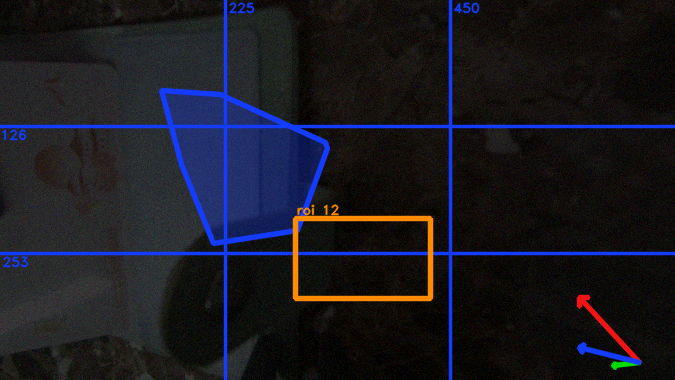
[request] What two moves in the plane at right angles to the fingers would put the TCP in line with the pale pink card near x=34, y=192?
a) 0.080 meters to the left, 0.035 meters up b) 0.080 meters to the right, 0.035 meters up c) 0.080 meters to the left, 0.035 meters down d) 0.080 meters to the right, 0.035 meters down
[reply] a)
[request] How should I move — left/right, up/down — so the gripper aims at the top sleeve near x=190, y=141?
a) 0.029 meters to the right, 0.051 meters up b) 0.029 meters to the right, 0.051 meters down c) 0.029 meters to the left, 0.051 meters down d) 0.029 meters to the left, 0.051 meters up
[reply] d)
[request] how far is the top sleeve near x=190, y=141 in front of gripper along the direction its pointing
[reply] 0.027 meters
